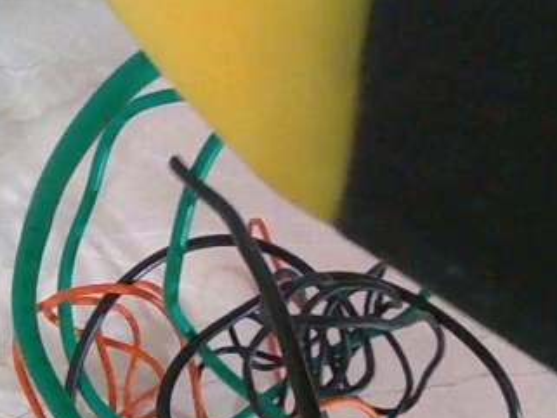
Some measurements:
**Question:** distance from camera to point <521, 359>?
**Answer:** Around 0.237m

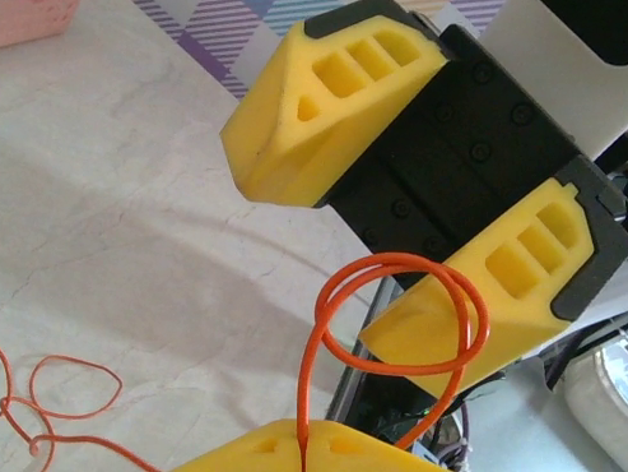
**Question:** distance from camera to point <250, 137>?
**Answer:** Around 0.102m

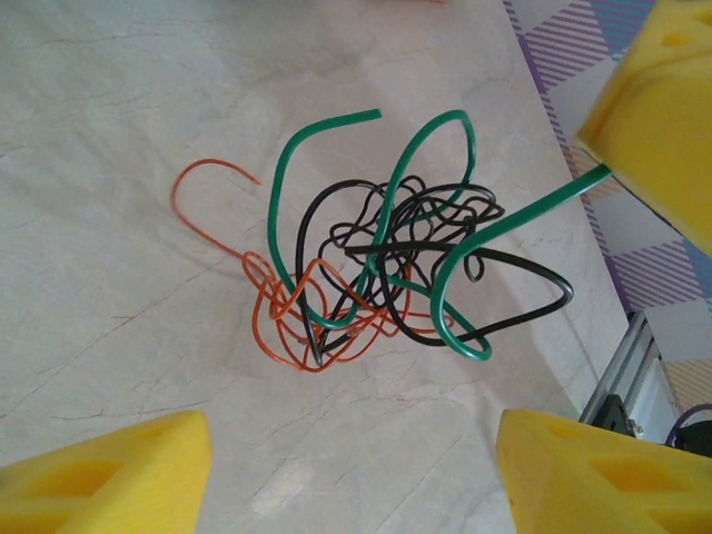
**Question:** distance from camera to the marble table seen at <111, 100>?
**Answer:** Around 0.203m

